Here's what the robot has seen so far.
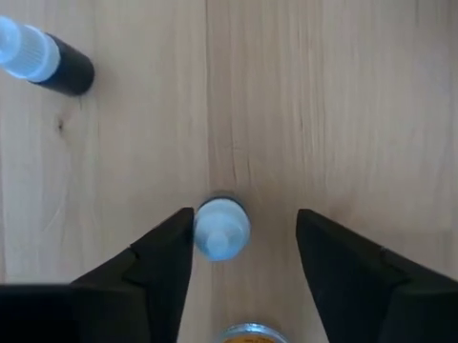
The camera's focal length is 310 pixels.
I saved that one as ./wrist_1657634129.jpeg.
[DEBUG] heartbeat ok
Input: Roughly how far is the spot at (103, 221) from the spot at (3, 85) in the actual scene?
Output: 0.08 meters
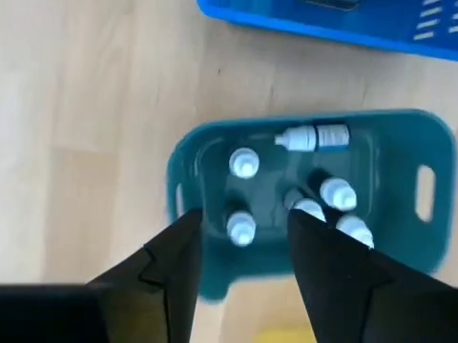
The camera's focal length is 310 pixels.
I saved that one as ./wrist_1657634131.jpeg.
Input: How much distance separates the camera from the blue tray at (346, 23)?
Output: 0.21 meters
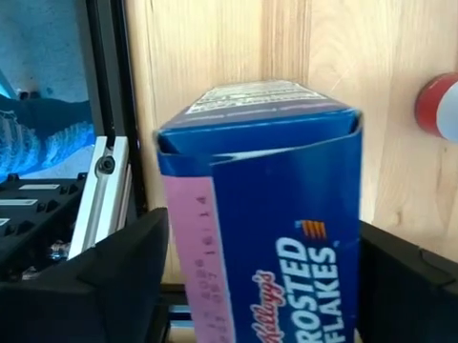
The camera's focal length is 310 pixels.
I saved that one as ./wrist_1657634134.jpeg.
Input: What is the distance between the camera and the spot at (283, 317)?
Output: 0.07 meters
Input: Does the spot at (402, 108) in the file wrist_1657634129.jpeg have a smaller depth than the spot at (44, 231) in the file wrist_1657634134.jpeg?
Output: yes
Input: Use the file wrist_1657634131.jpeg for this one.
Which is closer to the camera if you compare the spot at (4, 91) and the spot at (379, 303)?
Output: the spot at (379, 303)
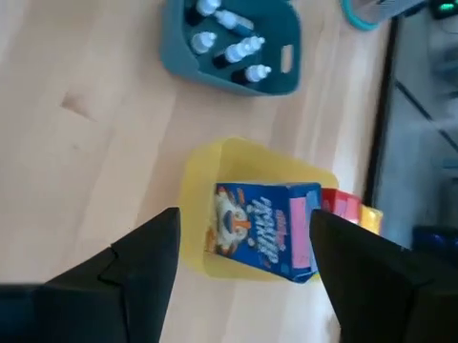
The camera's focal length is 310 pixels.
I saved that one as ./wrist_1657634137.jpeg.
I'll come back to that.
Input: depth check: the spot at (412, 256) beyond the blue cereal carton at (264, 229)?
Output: no
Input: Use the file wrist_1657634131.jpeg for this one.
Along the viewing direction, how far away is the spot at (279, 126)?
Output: 0.21 meters
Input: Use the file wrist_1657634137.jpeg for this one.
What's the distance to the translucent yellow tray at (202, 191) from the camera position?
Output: 0.28 meters
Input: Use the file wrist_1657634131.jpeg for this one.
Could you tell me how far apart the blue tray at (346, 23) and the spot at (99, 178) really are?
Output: 0.20 meters
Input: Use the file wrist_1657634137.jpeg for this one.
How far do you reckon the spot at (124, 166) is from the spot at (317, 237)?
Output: 0.22 meters
